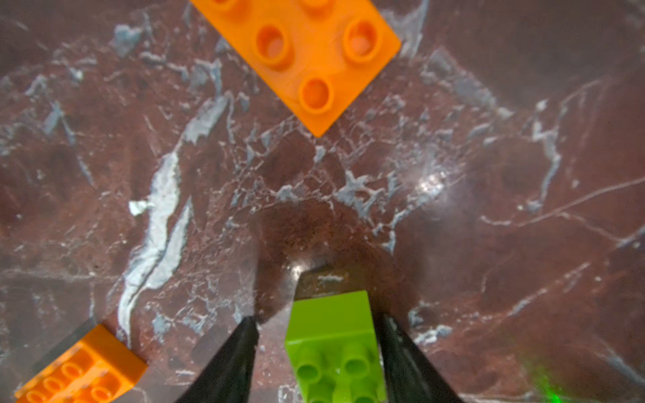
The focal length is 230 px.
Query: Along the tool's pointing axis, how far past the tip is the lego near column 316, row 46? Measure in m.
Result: 0.007 m.
